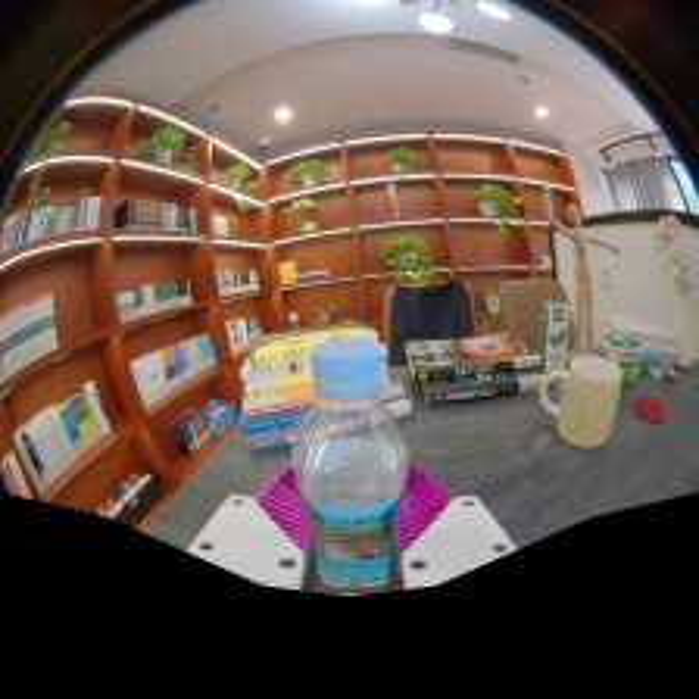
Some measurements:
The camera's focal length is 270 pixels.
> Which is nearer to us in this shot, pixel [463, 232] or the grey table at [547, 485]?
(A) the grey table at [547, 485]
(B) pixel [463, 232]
(A) the grey table at [547, 485]
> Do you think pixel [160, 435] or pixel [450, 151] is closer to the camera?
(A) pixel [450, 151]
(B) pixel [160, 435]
(B) pixel [160, 435]
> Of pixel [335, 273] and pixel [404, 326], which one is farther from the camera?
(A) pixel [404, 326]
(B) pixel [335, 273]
(B) pixel [335, 273]
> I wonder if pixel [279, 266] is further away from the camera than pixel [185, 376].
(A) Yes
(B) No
(A) Yes
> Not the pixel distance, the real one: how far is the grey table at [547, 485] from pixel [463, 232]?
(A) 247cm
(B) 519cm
(A) 247cm
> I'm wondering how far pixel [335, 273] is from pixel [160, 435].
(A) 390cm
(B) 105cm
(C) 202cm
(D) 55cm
(C) 202cm
